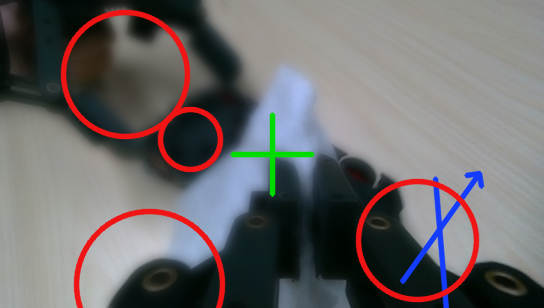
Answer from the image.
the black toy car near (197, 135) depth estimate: 16.6 centimeters
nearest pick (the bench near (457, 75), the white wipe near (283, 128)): the white wipe
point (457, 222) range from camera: 16.0 centimeters
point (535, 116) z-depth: 20.2 centimeters
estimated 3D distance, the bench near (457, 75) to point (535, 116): 6.0 centimeters
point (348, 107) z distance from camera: 21.6 centimeters
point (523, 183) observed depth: 17.2 centimeters
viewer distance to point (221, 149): 16.0 centimeters
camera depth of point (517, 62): 23.6 centimeters
